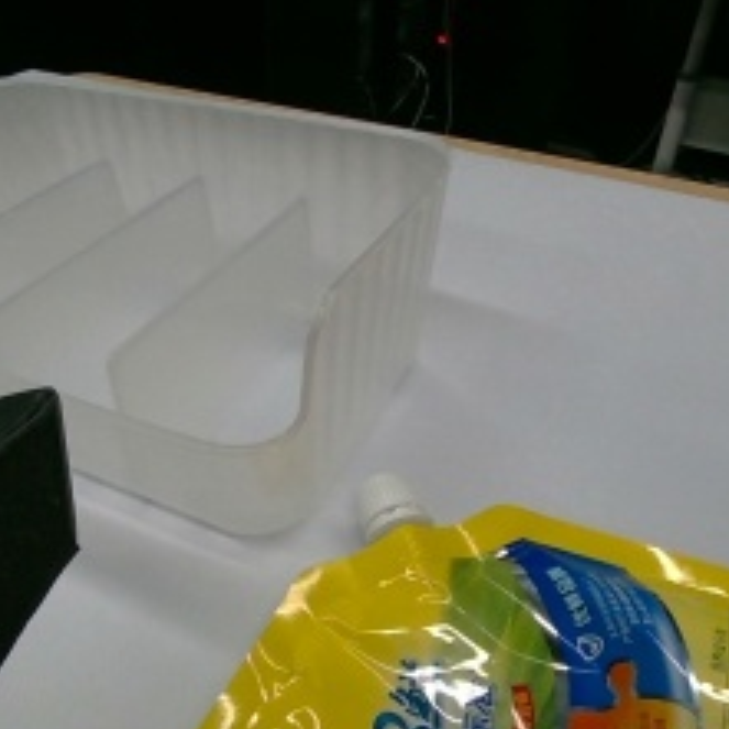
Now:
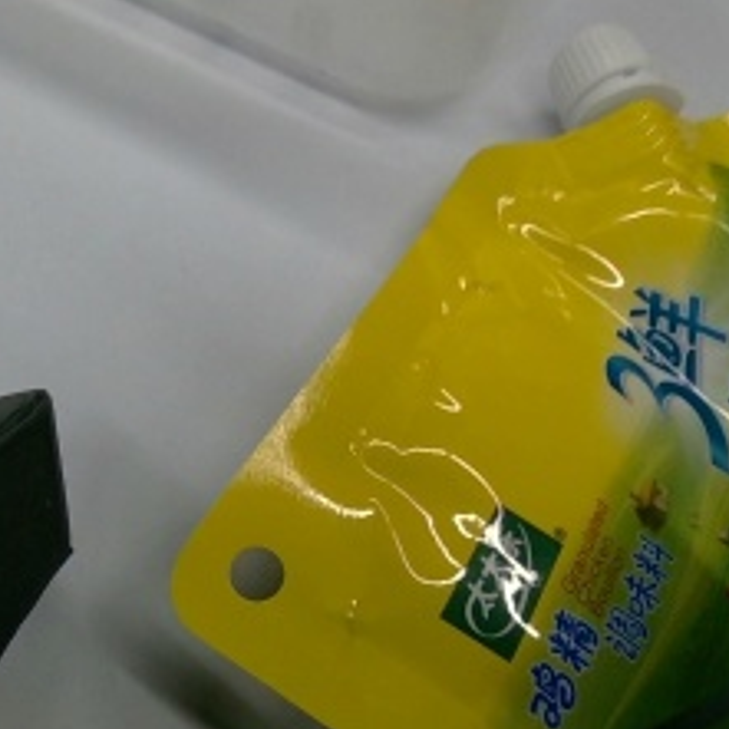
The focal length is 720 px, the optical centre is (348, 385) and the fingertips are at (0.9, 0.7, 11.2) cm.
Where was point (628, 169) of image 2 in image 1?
[396, 574]
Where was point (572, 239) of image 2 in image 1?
[358, 630]
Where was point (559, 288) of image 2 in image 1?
[347, 667]
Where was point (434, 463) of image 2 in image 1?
out of view
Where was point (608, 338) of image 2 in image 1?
[380, 699]
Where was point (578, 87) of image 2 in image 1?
[368, 517]
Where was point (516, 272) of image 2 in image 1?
[319, 659]
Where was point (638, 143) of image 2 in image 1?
[402, 554]
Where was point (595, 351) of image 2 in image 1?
[368, 712]
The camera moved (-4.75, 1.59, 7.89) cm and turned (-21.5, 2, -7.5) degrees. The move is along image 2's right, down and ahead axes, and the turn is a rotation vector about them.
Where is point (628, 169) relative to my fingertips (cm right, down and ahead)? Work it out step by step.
Match in image 1: (396, 574)
Lens distortion: small
Corrected for the turn = (396, 574) rotated by (21.5, -2, 7.5) degrees = (363, 303)
Disparity in x = 363 − 628 = -265 px
Pixels from centre = 363 − 348 = 15 px
Depth = (focal length × move right − pixels from centre × move ahead) ÷ disparity = (720 × (-4.75) − 15 × 7.89) ÷ (-265) = (-3420 − 118.35) ÷ (-265) = -3538.35 ÷ (-265) = 13.4 cm
Right of the camera = (x − centre x) × depth ÷ focal length = (628 − 348) × 13.4 ÷ 720 = 5.2 cm
Down from the camera = (y − centre y) × depth ÷ focal length = (169 − 385) × 13.4 ÷ 720 = -4.0 cm
From the fingertips = (right, down, depth) − fingertips = (5.2, -4.0, 13.4) − (0.9, 0.7, 11.2) = (4.3, -4.7, 2.2) cm
Between the fingers? no
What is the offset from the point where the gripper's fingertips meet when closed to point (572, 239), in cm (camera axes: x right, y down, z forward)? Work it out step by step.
Match in image 1: (358, 630)
Lens distortion: small
Corrected for the turn = (358, 630) rotated by (21.5, -2, 7.5) degrees = (320, 349)
Disparity in x = 320 − 572 = -252 px
Pixels from centre = 320 − 348 = -28 px
Depth = (focal length × move right − pixels from centre × move ahead) ÷ disparity = (720 × (-4.75) − (-28) × 7.89) ÷ (-252) = (-3420 − (-220.92)) ÷ (-252) = -3199.08 ÷ (-252) = 12.7 cm
Right of the camera = (x − centre x) × depth ÷ focal length = (572 − 348) × 12.7 ÷ 720 = 4.0 cm
Down from the camera = (y − centre y) × depth ÷ focal length = (239 − 385) × 12.7 ÷ 720 = -2.6 cm
From the fingertips = (right, down, depth) − fingertips = (4.0, -2.6, 12.7) − (0.9, 0.7, 11.2) = (3.1, -3.3, 1.5) cm
Between the fingers? no
